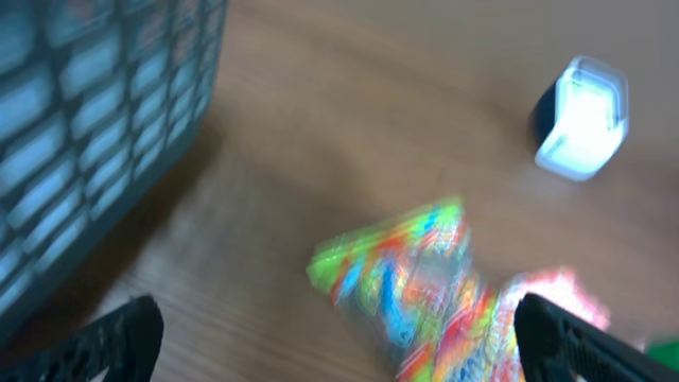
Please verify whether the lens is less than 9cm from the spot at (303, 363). Nope.
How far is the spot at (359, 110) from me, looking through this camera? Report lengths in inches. About 17in.
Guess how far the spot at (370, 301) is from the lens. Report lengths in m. About 0.24m.
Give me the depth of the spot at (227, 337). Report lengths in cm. About 22cm.
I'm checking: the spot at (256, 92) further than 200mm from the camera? Yep.
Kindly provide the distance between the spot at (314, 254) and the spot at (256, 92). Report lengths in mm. About 211mm.
